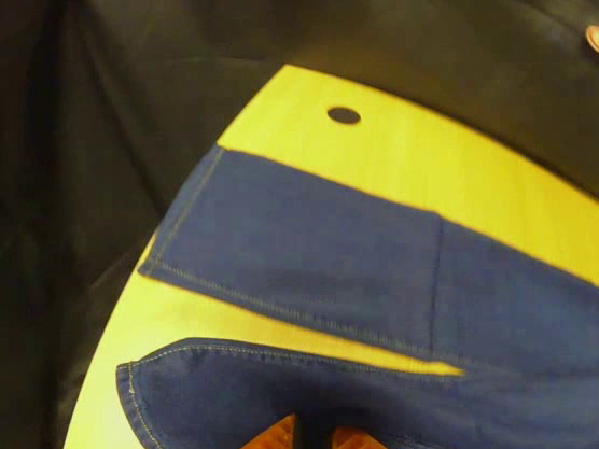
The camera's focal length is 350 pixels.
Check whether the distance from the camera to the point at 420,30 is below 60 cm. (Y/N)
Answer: Y.
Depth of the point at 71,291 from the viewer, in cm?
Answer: 70 cm from the camera.
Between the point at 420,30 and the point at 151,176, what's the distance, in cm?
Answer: Somewhere around 66 cm.
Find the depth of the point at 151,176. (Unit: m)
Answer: Somewhere near 0.77 m.
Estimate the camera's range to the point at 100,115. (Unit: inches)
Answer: The point at 100,115 sits about 25 in away.
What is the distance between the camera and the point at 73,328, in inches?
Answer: Maybe 28 in.
